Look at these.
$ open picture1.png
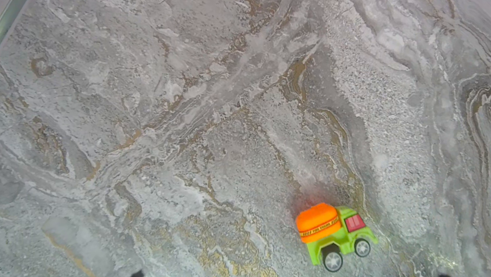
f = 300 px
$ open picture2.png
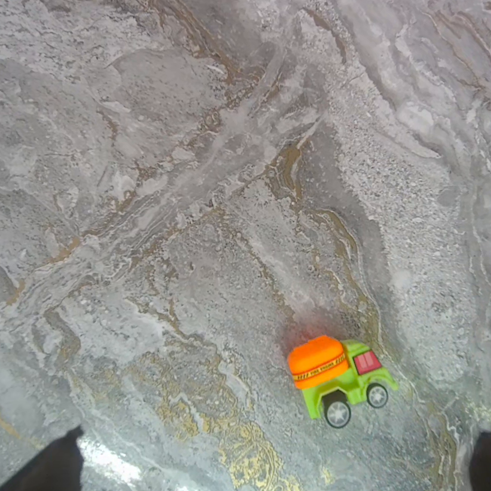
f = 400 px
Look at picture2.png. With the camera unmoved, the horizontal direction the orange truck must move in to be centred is left.
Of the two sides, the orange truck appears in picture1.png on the right.
